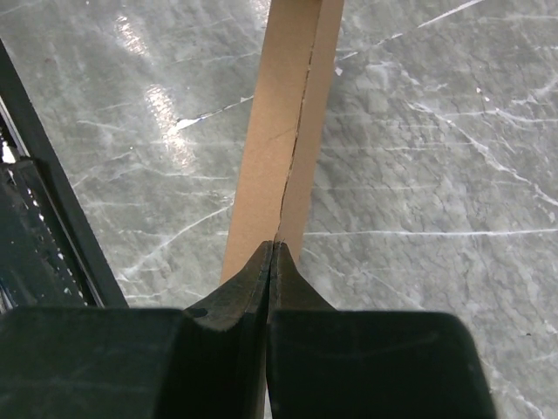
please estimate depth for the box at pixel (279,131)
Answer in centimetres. roughly 15.6 cm
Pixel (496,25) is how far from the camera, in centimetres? roughly 28.6 cm
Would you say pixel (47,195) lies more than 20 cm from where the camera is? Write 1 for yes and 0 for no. 1
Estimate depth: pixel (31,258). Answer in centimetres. roughly 30.7 cm
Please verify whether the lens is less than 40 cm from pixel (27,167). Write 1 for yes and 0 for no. 1
